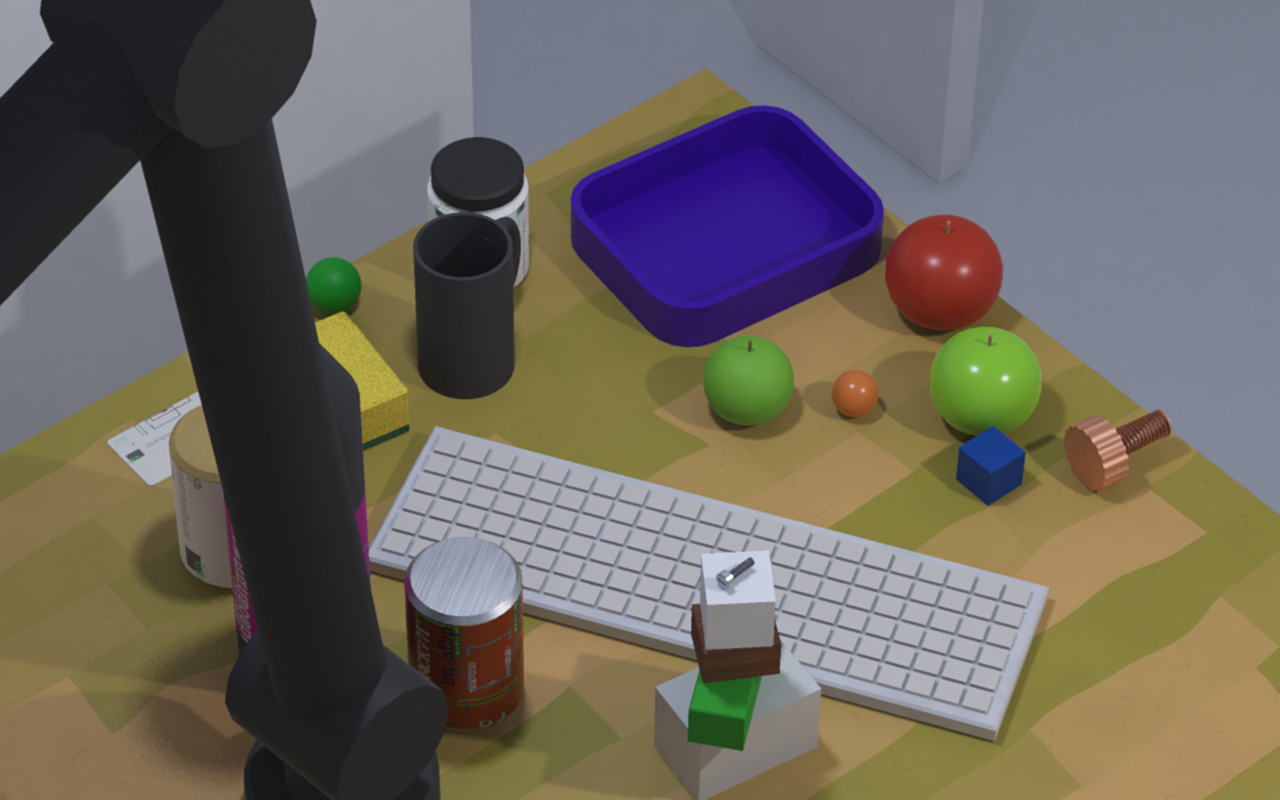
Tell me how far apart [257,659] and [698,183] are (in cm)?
64.9

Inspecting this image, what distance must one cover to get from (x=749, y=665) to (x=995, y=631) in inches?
8.34

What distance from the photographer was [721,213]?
9.341 feet

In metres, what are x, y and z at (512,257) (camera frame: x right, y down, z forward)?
(-0.086, -0.097, 2.662)

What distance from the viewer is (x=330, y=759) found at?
7.681 ft

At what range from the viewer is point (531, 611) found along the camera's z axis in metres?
2.574

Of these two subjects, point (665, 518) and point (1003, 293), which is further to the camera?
point (1003, 293)

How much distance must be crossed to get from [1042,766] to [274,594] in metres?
0.538

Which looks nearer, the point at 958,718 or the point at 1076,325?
the point at 958,718

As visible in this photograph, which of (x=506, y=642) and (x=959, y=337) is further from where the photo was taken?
(x=959, y=337)

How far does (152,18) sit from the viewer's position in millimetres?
1889

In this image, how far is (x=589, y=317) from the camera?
2775 mm

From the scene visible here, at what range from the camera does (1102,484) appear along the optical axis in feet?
8.667

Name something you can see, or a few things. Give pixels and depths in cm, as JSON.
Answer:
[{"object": "tray", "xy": [725, 225], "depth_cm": 283.8}, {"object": "bolt", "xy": [730, 575], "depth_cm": 237.6}]

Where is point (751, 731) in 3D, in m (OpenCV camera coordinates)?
(0.070, 0.207, 2.451)

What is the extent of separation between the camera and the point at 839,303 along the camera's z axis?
2787mm

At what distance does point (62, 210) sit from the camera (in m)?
1.913

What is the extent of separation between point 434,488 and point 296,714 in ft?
1.043
